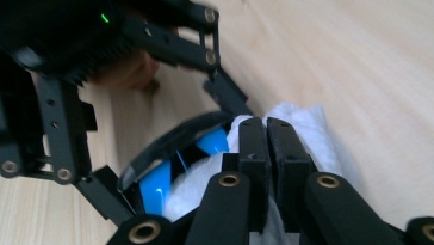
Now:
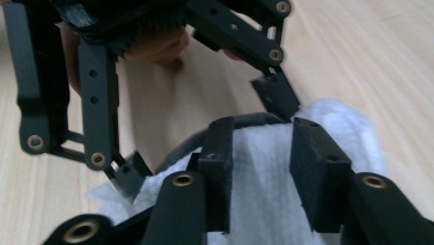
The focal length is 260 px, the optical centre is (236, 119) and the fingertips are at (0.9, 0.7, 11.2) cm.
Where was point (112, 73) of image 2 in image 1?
[75, 101]
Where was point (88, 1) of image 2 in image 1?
[35, 44]
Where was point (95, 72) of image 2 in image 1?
[54, 101]
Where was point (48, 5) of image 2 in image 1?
[4, 53]
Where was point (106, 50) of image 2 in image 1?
[59, 82]
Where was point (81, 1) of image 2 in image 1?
[28, 45]
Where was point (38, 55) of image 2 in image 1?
[3, 95]
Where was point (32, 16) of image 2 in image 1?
out of view
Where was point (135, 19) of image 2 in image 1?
[79, 52]
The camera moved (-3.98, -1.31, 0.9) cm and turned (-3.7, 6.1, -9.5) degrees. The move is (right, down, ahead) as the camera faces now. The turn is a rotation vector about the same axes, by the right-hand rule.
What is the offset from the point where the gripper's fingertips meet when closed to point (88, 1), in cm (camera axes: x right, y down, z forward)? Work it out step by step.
Same point in image 1: (35, 44)
Lens distortion: small
Corrected for the turn = (35, 44) rotated by (3.7, -6.1, 9.5) degrees = (-1, -22)
Parallax in x = -1 - 88 = -89 px
Pixels from centre = -1 - 236 = -237 px
Depth = (focal length * move right - pixels from centre * move ahead) / parallax = (260 * (-3.98) - (-237) * 0.9) / (-89) = (-1034.8 - (-213.3)) / (-89) = -821.5 / (-89) = 9.2 cm
Right of the camera = (x - centre x) * depth / focal length = (88 - 236) * 9.2 / 260 = -5.2 cm
Down from the camera = (y - centre y) * depth / focal length = (1 - 119) * 9.2 / 260 = -4.2 cm
Offset = (right, down, depth) - fingertips = (-5.2, -4.2, 9.2) - (0.9, 0.7, 11.2) = (-6.1, -4.9, -2.0) cm
Is that point where the fingertips would close? no
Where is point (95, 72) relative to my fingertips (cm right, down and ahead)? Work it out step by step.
Same point in image 1: (54, 101)
Lens distortion: small
Corrected for the turn = (54, 101) rotated by (3.7, -6.1, 9.5) degrees = (15, 47)
Parallax in x = 15 - 95 = -80 px
Pixels from centre = 15 - 236 = -221 px
Depth = (focal length * move right - pixels from centre * move ahead) / parallax = (260 * (-3.98) - (-221) * 0.9) / (-80) = (-1034.8 - (-198.9)) / (-80) = -835.9 / (-80) = 10.4 cm
Right of the camera = (x - centre x) * depth / focal length = (95 - 236) * 10.4 / 260 = -5.6 cm
Down from the camera = (y - centre y) * depth / focal length = (72 - 119) * 10.4 / 260 = -1.9 cm
Offset = (right, down, depth) - fingertips = (-5.6, -1.9, 10.4) - (0.9, 0.7, 11.2) = (-6.5, -2.6, -0.8) cm
Is that point where the fingertips would close? no
